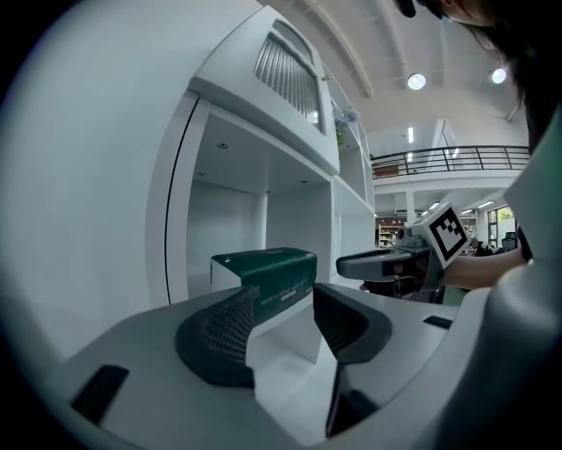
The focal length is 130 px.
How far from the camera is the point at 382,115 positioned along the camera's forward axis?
3.574m

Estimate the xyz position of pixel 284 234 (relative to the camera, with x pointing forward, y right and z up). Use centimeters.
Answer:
(36.7, 0.6, -3.1)

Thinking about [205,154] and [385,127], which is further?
[385,127]

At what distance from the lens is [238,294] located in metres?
0.078

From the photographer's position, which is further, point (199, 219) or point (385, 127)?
point (385, 127)

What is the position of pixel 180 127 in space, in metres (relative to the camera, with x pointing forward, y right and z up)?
(0.083, -0.088, 0.082)

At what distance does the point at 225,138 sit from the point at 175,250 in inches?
5.50

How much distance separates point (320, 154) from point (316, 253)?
206mm

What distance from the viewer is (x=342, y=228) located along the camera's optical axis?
902mm

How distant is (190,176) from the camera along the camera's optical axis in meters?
0.097

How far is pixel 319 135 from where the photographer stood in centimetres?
21.6

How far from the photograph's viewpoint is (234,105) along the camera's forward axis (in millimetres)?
110

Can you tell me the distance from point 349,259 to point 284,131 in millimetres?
201

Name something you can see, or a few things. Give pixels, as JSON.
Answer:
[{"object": "railed balcony", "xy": [457, 159]}]

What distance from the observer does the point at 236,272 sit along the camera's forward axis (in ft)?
0.421

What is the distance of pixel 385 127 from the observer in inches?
152.08

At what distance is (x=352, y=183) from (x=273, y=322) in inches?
26.19
